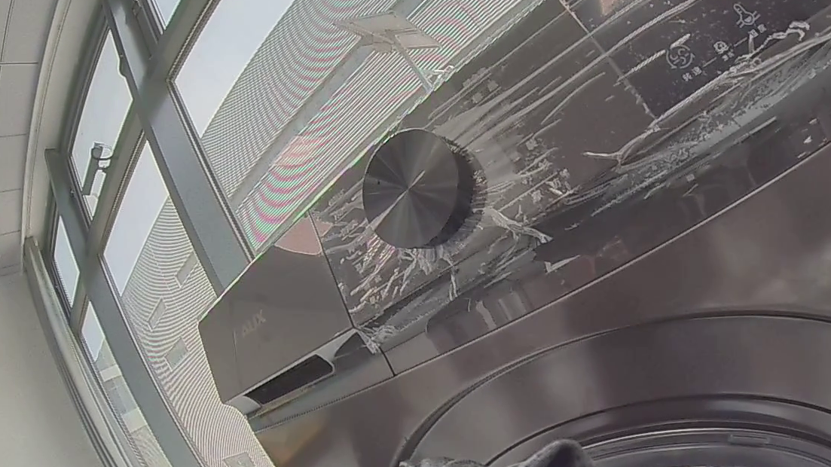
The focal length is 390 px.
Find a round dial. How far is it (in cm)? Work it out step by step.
Pixel: (420, 183)
Opposite edges: (419, 129), (419, 248)
Apparent size = 248 - 129 = 119 px
Real size: about 5.8 cm
Depth = focal length * real size / apparent size = 390 * 5.8 / 119 = 19.0 cm
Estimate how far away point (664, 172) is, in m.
0.141
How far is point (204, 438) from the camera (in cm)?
189.5
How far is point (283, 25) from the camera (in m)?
1.042
